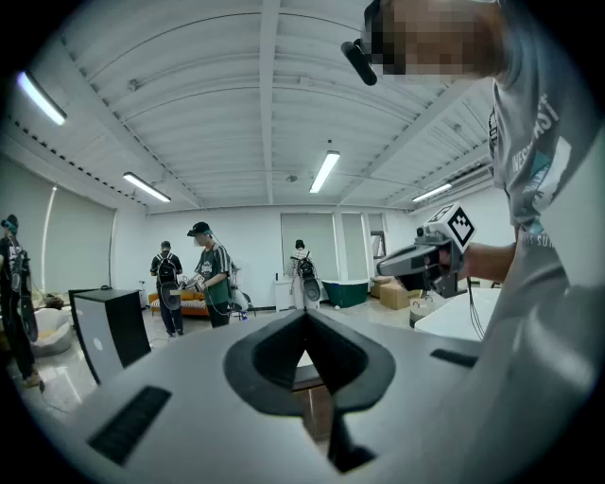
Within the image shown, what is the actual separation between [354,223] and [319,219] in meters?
1.106

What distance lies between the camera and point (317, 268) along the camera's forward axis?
3613 mm

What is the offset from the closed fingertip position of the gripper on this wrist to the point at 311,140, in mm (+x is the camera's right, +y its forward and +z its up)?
(112, 1580, 1428)

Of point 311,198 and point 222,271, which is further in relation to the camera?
point 311,198

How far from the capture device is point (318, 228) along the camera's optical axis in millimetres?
3772

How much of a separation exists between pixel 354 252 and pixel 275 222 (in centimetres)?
232.8

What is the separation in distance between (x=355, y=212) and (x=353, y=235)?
724mm

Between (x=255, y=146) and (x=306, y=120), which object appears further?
(x=255, y=146)

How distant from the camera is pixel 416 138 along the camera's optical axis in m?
1.484

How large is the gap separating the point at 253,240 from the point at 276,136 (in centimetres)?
235.6

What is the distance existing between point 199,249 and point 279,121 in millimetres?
3215

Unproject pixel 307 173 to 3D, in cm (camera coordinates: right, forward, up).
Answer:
(9.4, 249.1, 126.8)

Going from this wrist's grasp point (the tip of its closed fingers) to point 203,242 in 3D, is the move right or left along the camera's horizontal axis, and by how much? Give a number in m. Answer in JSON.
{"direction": "left", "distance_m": 1.065}

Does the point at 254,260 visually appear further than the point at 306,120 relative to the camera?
Yes

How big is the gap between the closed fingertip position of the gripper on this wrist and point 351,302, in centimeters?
335.6

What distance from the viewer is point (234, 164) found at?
6.546ft

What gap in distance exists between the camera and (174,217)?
9.747ft

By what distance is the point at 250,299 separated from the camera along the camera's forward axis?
3.095 meters

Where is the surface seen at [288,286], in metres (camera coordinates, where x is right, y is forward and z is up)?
(-0.290, 2.892, -0.950)

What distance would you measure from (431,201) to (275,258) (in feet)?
16.364

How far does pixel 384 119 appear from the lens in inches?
50.19

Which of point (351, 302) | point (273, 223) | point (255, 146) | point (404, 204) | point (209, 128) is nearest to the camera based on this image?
point (209, 128)

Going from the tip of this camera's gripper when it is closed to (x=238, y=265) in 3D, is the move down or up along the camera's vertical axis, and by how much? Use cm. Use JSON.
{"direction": "down", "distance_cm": 48.7}

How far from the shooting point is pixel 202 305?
236.1 centimetres

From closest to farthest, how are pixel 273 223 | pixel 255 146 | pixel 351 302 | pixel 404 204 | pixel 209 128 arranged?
pixel 209 128
pixel 255 146
pixel 351 302
pixel 273 223
pixel 404 204

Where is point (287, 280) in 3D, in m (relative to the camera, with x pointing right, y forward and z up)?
(-0.320, 3.003, -0.837)

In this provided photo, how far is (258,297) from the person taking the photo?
3135 mm
